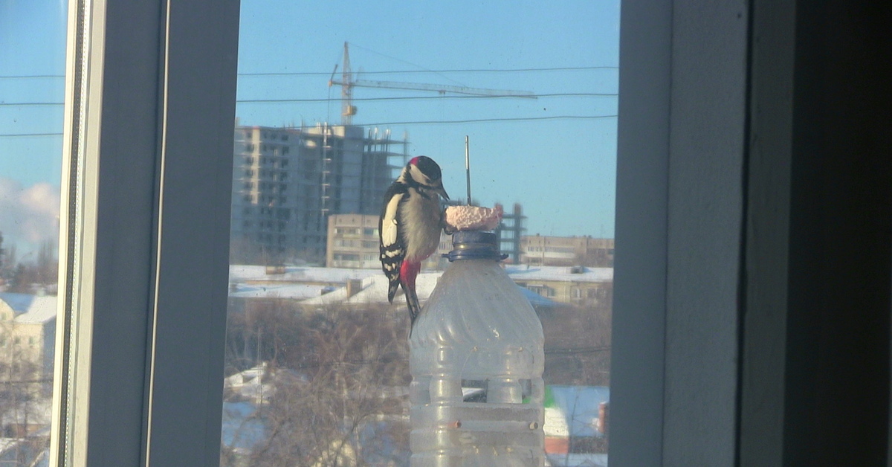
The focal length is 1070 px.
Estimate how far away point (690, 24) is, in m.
1.117
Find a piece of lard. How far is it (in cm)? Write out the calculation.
Location: (473, 217)
Opposite edges: (446, 218), (501, 216)
Apparent size = sqrt((501 - 446)^2 + (218 - 216)^2) = 55 px
Actual size: about 6.3 cm
Distance = focal length * actual size / apparent size = 1070 * 6.3 / 55 = 122.6 cm
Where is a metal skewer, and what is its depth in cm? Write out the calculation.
Location: (467, 169)
Opposite edges: (465, 134), (469, 204)
Apparent size = sqrt((469 - 465)^2 + (204 - 134)^2) = 70 px
Actual size: about 7.9 cm
Distance = focal length * actual size / apparent size = 1070 * 7.9 / 70 = 120.8 cm
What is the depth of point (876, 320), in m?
1.000
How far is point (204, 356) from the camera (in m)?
1.113
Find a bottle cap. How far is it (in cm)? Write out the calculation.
Location: (474, 247)
Opposite edges: (452, 245), (507, 254)
Apparent size = sqrt((507 - 452)^2 + (254 - 245)^2) = 56 px
Actual size: about 6.2 cm
Distance = focal length * actual size / apparent size = 1070 * 6.2 / 56 = 118.5 cm
